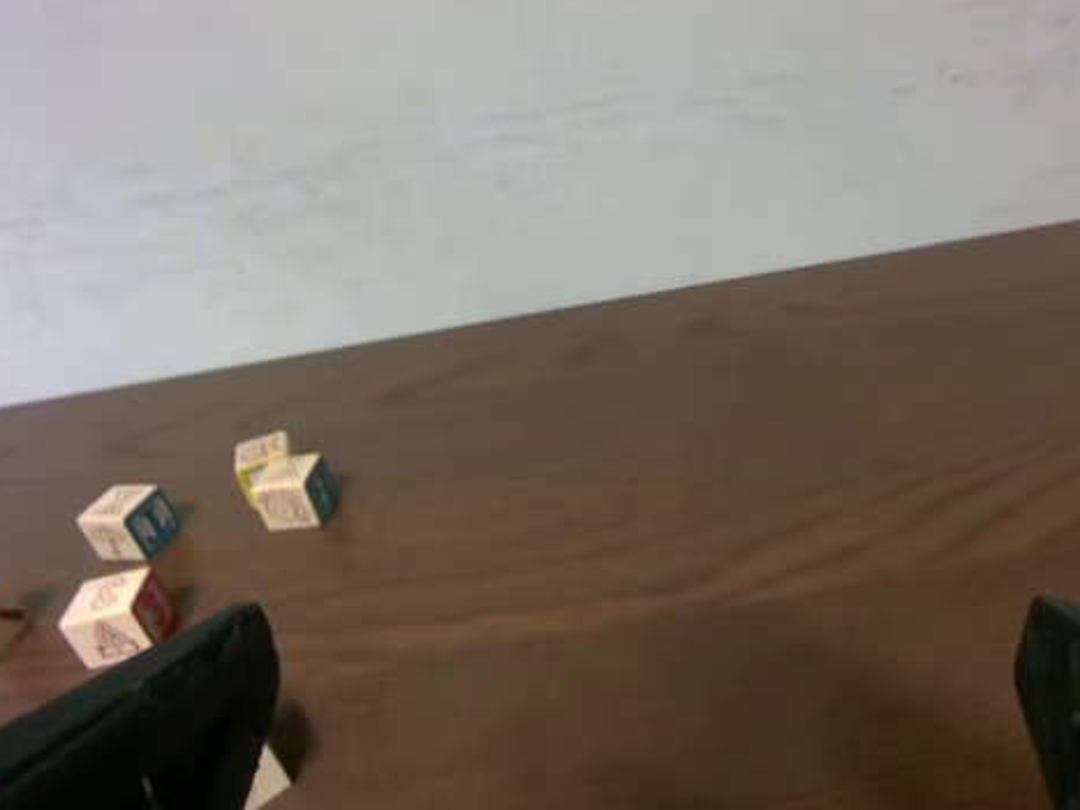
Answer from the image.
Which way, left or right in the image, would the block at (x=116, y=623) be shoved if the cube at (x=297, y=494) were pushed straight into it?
left

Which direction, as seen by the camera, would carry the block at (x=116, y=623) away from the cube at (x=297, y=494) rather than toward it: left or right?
left

